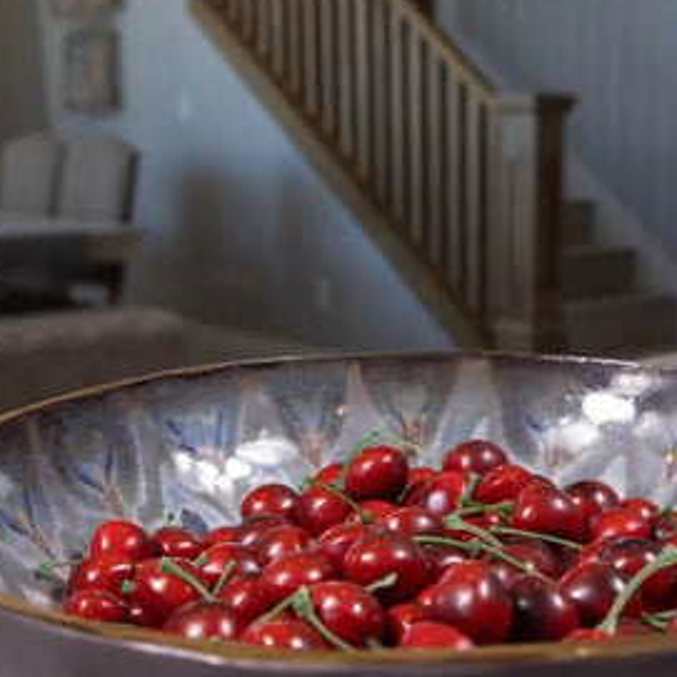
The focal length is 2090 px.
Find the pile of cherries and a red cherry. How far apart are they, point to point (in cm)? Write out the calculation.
Pile of cherries: at (443, 563), depth ≈ 66.6 cm
Red cherry: at (470, 603), depth ≈ 60.3 cm
Difference across the image ≈ 1.2 cm
Depth difference = 66.6 − 60.3 = 6.3 cm
Straight-line distance = √(difference across the image² + depth difference²) = √(1.2² + 6.3²) = 6.4 cm
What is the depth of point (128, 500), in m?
0.789
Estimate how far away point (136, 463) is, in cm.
79.6
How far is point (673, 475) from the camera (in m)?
0.823
